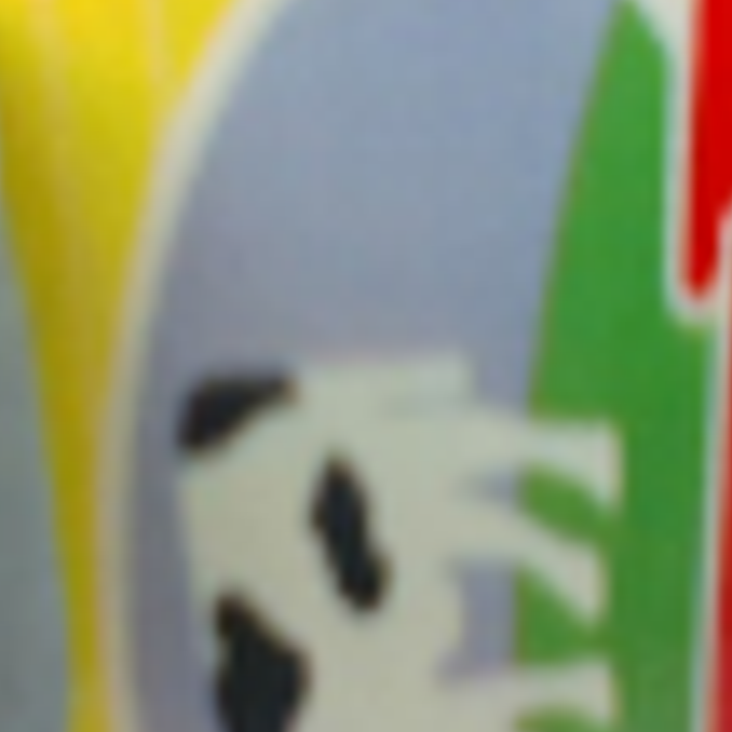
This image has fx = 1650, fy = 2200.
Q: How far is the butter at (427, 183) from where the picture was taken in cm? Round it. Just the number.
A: 8
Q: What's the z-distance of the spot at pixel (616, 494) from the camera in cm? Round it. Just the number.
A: 8
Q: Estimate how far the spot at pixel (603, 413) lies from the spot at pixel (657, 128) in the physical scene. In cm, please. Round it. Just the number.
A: 1
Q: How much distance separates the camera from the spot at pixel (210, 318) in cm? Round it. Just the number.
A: 8
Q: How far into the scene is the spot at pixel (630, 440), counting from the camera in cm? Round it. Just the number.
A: 8
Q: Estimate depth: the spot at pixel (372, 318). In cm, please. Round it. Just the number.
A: 8
